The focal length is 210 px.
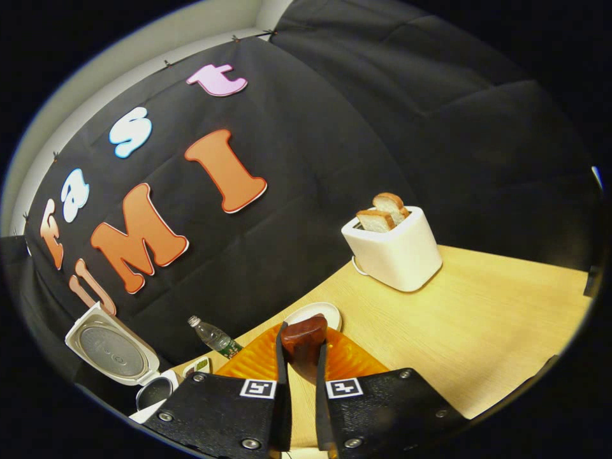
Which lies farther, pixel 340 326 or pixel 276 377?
pixel 340 326

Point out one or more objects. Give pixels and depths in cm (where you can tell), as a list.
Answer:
- white toaster (393, 252): 33.5 cm
- table (475, 325)
- dark brown wooden spoon (303, 333): 9.9 cm
- open cooker (109, 349)

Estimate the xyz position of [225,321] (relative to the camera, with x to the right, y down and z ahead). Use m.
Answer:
(-0.288, 0.379, 0.630)

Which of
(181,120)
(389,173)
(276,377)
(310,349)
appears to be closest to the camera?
(276,377)

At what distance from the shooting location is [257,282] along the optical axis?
2.125 feet

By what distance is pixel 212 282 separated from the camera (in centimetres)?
60.7

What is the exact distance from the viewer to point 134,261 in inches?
20.30

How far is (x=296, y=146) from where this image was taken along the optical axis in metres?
0.637

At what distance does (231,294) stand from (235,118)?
688 mm

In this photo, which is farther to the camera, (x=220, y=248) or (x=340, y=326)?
(x=220, y=248)

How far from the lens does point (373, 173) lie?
0.721 metres

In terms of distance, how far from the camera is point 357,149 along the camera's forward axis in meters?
0.695

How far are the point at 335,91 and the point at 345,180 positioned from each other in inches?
17.69

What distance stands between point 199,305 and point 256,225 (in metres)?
0.382

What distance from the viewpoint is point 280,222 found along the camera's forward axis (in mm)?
651

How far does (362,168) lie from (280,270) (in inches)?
20.03

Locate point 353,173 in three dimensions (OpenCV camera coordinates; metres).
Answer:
(0.172, -0.231, 0.699)

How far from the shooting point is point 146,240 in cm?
52.8
